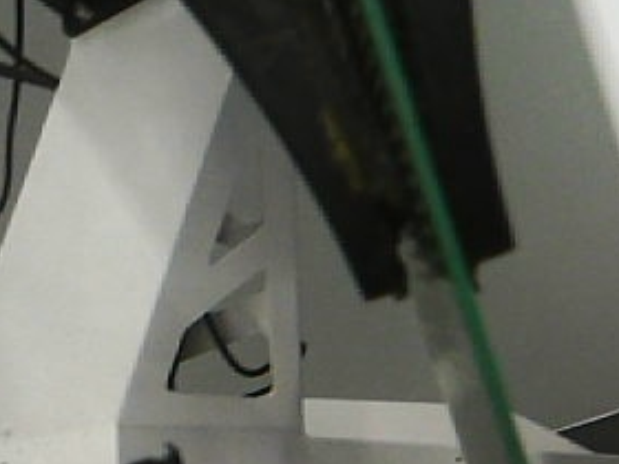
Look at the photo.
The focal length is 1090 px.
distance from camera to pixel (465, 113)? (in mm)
~111 mm.
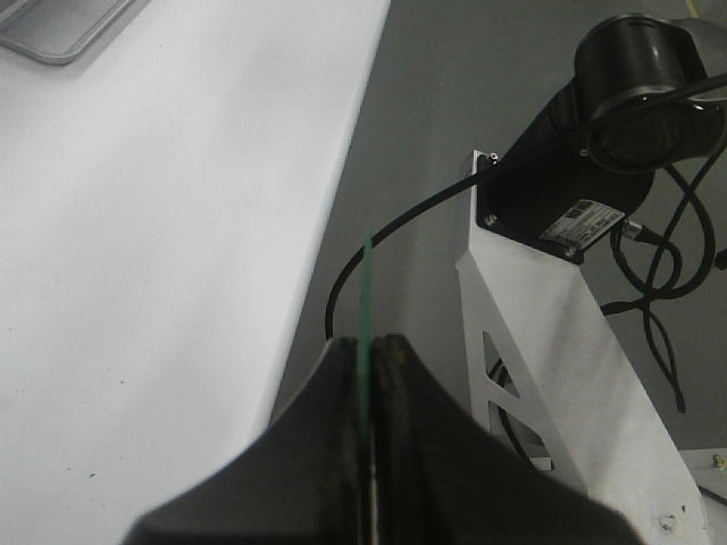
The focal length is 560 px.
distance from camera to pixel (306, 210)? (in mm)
~361 mm.
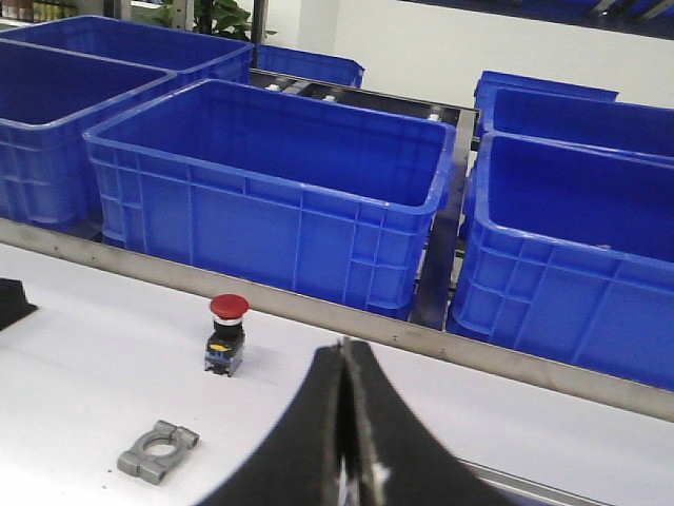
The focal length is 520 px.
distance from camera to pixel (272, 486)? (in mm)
~65 mm.
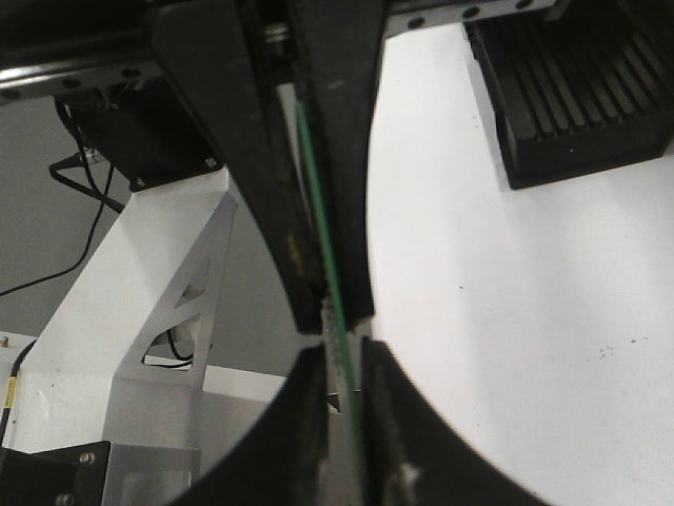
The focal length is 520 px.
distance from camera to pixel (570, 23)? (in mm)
~384 mm.
